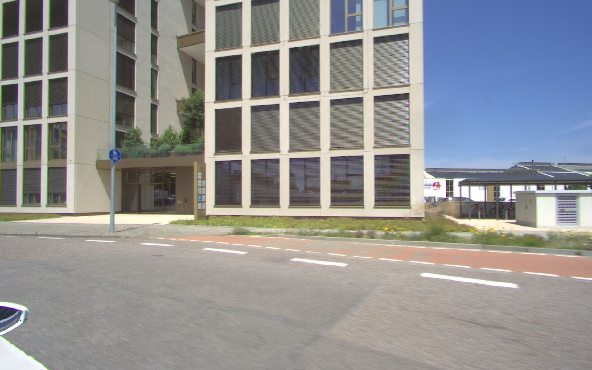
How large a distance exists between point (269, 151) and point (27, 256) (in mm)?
14185

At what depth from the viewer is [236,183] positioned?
2098cm

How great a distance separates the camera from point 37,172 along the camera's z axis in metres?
25.6

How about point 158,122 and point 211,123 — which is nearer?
point 211,123

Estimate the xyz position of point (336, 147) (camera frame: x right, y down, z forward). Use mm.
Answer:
(2502, -2574, 18959)

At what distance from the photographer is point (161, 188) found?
106 ft

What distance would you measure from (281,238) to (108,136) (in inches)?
927

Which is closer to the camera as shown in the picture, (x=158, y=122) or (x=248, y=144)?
(x=248, y=144)

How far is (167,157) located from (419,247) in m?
21.1

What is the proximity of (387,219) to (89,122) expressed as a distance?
2483 centimetres

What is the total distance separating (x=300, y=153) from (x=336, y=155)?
233cm

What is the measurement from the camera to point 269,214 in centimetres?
2007

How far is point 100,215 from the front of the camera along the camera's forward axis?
22.4m

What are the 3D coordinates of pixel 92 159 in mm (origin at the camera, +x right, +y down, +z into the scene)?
(-17168, -2488, 25484)

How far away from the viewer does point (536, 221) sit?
15.2 m

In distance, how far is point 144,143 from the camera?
3042cm

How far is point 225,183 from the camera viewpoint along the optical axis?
838 inches

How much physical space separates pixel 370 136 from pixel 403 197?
405 cm

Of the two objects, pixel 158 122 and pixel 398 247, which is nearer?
pixel 398 247

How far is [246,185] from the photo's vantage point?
2051 centimetres

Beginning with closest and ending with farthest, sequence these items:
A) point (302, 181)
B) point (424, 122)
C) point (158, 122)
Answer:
point (424, 122)
point (302, 181)
point (158, 122)

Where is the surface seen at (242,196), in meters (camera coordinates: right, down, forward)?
(-3.69, 0.41, 20.74)

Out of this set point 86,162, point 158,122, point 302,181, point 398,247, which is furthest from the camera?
point 158,122
